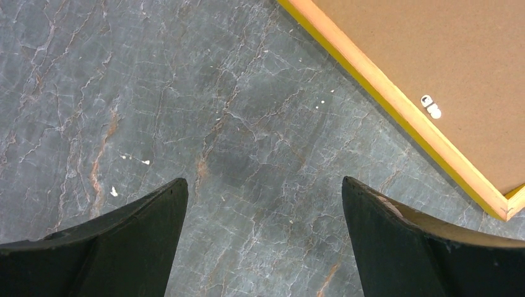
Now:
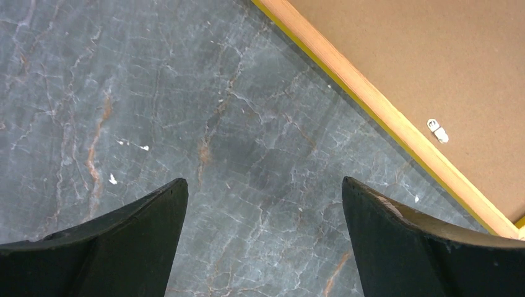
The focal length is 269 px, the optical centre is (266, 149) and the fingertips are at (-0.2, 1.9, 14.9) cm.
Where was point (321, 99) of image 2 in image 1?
[310, 119]
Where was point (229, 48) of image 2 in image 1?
[226, 72]
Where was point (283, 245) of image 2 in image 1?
[274, 257]
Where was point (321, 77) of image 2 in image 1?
[309, 99]
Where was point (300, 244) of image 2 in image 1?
[291, 256]
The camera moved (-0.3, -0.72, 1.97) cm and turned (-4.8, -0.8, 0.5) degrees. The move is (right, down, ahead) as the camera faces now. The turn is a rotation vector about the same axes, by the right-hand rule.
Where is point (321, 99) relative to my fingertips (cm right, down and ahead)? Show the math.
Match in image 1: (310, 119)
Lens distortion: small
With the camera's turn undone = (310, 119) rotated by (4.8, 0.8, -0.5) degrees = (314, 95)
Shift in x = 314 − 321 = -7 px, too small to triangulate
Depth by eye ≈ 23.4 cm
Right of the camera = (x − centre x) × depth / focal length = (321 − 266) × 23.4 / 269 = 4.8 cm
Down from the camera = (y − centre y) × depth / focal length = (99 − 149) × 23.4 / 269 = -4.3 cm
Offset = (right, down, depth) − fingertips = (4.8, -4.3, 23.4) − (-0.2, 1.9, 14.9) = (5.0, -6.2, 8.5) cm
Between the fingers? no
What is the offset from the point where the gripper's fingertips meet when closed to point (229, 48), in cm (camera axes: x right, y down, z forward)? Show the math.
Match in image 1: (226, 72)
Lens distortion: small
With the camera's turn undone = (226, 72) rotated by (4.8, 0.8, -0.5) degrees = (228, 47)
Shift in x = 228 − 229 = -1 px, too small to triangulate
Depth by eye ≈ 23.2 cm
Right of the camera = (x − centre x) × depth / focal length = (229 − 266) × 23.2 / 269 = -3.2 cm
Down from the camera = (y − centre y) × depth / focal length = (48 − 149) × 23.2 / 269 = -8.7 cm
Offset = (right, down, depth) − fingertips = (-3.2, -8.7, 23.2) − (-0.2, 1.9, 14.9) = (-3.0, -10.6, 8.3) cm
Between the fingers? no
